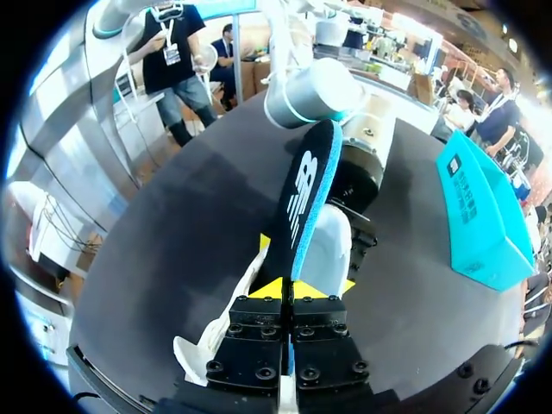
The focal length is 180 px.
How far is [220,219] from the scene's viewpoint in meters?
0.268

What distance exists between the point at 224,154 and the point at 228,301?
0.282 meters

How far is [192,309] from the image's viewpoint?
0.191 meters

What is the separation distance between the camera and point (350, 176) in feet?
0.548

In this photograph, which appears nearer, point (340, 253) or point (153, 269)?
point (340, 253)

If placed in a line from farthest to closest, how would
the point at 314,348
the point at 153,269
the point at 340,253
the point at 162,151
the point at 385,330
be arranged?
the point at 162,151, the point at 153,269, the point at 385,330, the point at 340,253, the point at 314,348

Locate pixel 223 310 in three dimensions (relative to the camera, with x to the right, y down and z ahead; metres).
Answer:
(-0.081, 0.124, 0.194)

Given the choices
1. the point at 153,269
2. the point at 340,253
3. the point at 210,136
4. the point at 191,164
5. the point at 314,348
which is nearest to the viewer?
the point at 314,348

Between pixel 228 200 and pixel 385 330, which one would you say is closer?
pixel 385 330

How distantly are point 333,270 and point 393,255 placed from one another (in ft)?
0.534

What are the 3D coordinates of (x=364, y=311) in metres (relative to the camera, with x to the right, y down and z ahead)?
(0.102, 0.135, 0.203)

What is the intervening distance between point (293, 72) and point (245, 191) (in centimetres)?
23.9

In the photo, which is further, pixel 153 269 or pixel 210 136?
pixel 210 136

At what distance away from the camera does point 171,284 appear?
8.05 inches

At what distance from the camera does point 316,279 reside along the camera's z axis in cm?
15.6

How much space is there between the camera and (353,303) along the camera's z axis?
211 mm

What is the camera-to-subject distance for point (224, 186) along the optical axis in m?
0.303

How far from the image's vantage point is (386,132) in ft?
0.801

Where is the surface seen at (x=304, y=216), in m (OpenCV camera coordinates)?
(0.010, 0.003, 0.119)

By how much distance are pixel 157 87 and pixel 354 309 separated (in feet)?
4.631

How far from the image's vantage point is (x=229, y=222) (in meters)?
0.266

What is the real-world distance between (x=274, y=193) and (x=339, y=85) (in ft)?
0.695
